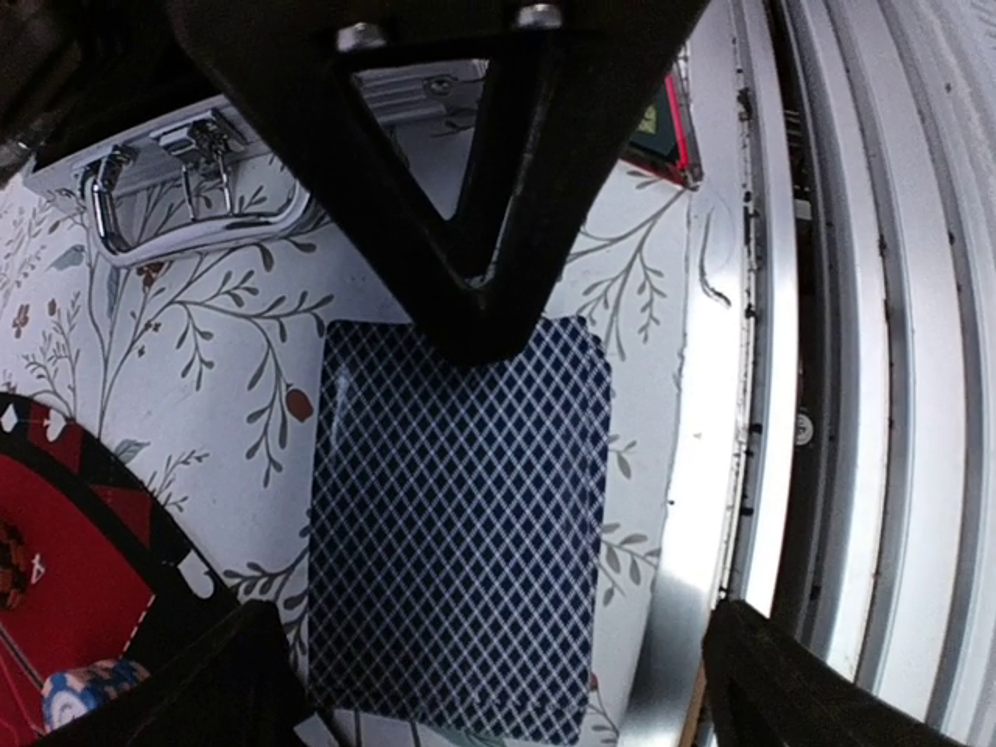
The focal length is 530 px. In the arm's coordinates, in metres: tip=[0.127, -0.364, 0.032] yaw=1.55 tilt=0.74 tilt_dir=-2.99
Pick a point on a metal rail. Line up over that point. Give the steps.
Metal rail: at (872, 388)
Going straight down, the gripper lands at: (511, 612)
Offset right in the picture ~ 0.098 m
Offset up in the picture ~ 0.051 m
Picture right, in the arm's axes = (cos(yaw), sin(yaw)) = (cos(1.55), sin(1.55)) = (0.021, 1.000)
Picture up, in the arm's axes = (-sin(yaw), cos(yaw)) = (-1.000, 0.021)
Move = offset right * picture right + offset up * picture up = 0.098 * (0.021, 1.000) + 0.051 * (-1.000, 0.021) = (-0.049, 0.099) m
Target = tip + move = (0.127, -0.364) + (-0.049, 0.099) = (0.078, -0.265) m
Length of the move = sqrt((-0.049)**2 + 0.099**2) = 0.110 m
Lined up before the move (within 0.02 m)? 0.110 >= 0.02, so no
